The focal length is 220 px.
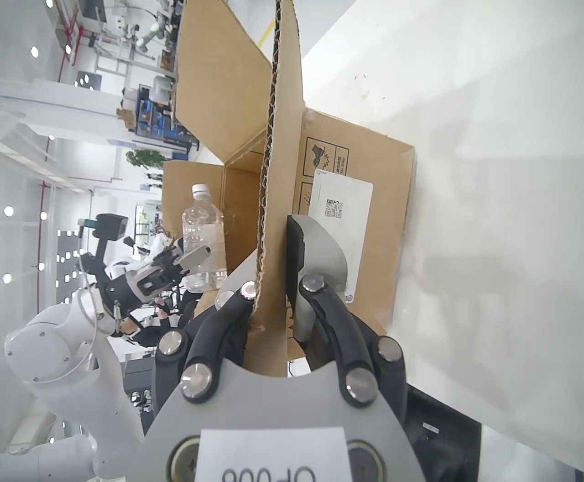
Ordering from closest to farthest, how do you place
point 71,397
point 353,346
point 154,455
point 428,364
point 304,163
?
point 154,455 < point 353,346 < point 304,163 < point 428,364 < point 71,397

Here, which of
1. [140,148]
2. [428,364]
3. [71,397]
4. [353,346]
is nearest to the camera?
[353,346]

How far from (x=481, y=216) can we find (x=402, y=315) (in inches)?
5.13

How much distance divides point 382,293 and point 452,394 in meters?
0.108

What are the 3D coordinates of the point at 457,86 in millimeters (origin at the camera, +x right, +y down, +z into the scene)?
(186, -157, 213)

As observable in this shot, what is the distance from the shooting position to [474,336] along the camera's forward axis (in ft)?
0.584

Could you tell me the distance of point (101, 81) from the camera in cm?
451.0

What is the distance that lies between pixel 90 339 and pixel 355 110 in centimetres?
51.0

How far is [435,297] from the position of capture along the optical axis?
21.4 centimetres

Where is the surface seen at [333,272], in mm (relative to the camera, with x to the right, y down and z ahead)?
(22, 17, 96)

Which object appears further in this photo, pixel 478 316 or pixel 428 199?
pixel 428 199

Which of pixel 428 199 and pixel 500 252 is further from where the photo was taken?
pixel 428 199

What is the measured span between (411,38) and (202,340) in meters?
0.396

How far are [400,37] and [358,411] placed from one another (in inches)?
16.09

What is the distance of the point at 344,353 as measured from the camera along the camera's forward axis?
0.209 ft

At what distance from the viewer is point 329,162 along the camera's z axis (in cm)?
18.1

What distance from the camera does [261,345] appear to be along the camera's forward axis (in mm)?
96

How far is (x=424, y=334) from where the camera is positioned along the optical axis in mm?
216

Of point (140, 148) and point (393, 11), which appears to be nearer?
point (393, 11)

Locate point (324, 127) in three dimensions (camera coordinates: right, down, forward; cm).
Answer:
(3.3, -8.6, 17.4)

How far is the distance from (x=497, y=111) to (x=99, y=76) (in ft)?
23.033

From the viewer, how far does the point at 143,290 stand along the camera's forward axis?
12.03 inches

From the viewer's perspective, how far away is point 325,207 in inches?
7.35
